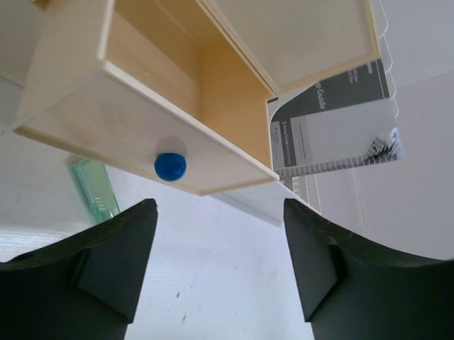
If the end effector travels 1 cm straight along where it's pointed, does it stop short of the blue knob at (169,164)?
yes
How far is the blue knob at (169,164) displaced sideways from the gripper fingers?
Maybe 1.1 in to the left.
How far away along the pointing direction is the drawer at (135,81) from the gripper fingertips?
The drawer at (135,81): 0.6 in.
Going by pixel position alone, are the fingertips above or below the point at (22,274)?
The fingertips appear above the point at (22,274) in the photo.
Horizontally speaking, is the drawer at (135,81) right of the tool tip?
no
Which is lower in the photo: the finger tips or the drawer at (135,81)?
The finger tips are lower in the photo.
